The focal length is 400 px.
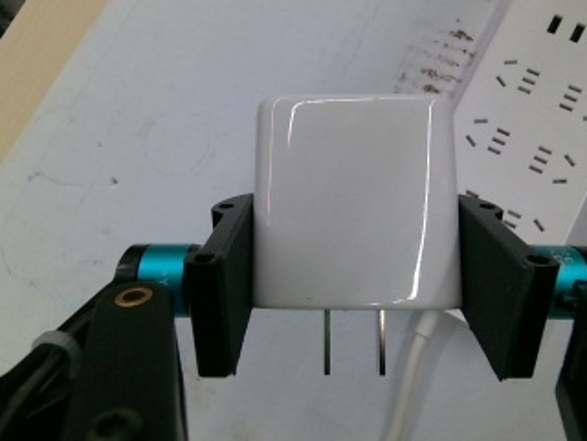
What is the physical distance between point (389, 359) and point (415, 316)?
0.030m

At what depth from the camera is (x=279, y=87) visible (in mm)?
286

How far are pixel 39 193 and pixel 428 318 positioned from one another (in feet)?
0.949

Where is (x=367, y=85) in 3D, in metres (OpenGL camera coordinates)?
(0.052, 0.094, -0.275)

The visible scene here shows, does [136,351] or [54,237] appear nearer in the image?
[136,351]

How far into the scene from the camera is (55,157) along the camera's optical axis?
30.9 centimetres

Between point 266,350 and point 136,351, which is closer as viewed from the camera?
point 136,351

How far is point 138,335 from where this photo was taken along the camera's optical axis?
64 millimetres

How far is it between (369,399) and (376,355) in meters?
0.026

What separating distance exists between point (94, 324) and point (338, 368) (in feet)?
0.661

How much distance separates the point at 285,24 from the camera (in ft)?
0.966

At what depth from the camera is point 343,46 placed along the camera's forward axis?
0.929ft

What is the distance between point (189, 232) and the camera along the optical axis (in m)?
0.277

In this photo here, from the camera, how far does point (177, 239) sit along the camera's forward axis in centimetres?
27.8

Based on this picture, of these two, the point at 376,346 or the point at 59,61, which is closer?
the point at 376,346

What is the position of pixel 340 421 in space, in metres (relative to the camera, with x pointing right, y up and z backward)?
(0.028, -0.121, -0.237)

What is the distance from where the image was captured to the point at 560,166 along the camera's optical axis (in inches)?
8.49

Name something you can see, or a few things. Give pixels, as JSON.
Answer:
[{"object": "glossy white square plug adapter", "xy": [354, 215]}]
